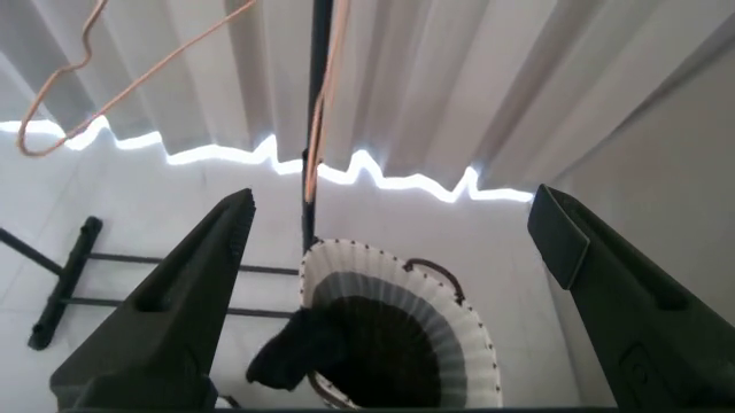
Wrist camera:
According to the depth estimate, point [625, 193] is 1.115m from the camera.
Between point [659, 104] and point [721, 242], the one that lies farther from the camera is point [659, 104].
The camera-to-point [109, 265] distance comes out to 1.167m.
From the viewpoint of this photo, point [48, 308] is 1.048m away.
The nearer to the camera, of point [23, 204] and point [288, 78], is point [288, 78].
